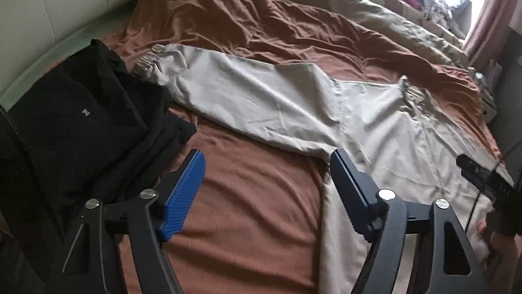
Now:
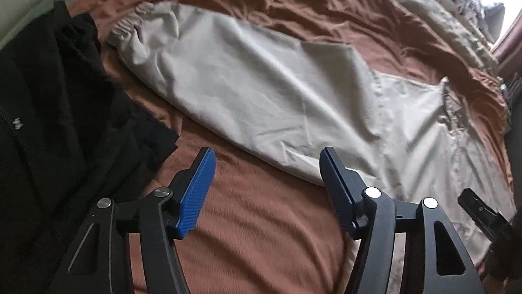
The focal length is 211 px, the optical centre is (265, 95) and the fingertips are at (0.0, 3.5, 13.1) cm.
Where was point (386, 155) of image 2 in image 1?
[346, 133]
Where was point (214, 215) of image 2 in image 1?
[222, 171]
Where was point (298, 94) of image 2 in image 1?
[273, 98]
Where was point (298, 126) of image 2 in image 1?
[275, 118]
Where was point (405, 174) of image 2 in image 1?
[365, 146]
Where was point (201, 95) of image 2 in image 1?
[207, 102]
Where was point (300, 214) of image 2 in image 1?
[283, 171]
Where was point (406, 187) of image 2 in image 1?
[367, 154]
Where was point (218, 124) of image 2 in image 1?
[221, 118]
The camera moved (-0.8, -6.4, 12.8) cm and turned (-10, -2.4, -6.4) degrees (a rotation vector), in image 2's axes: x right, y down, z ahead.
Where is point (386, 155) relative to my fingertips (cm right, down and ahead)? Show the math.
Same point in image 1: (346, 133)
Lens distortion: too large to triangulate
Depth by eye ≈ 26.6 cm
Right of the camera ≈ 18.1 cm
Down from the camera ≈ 8.9 cm
Offset = (right, down, depth) - fingertips = (18.1, 8.9, 26.6) - (0.0, 3.5, 13.1) = (18.1, 5.4, 13.5) cm
Would closing now pinch that exact spot? no
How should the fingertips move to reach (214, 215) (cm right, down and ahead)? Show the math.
Same point in image 1: (222, 171)
Lens distortion: too large to triangulate
Depth by eye ≈ 17.7 cm
Right of the camera ≈ -4.9 cm
Down from the camera ≈ 11.7 cm
Offset = (right, down, depth) - fingertips = (-4.9, 11.7, 17.7) - (0.0, 3.5, 13.1) = (-4.9, 8.2, 4.6) cm
Would closing now pinch that exact spot? no
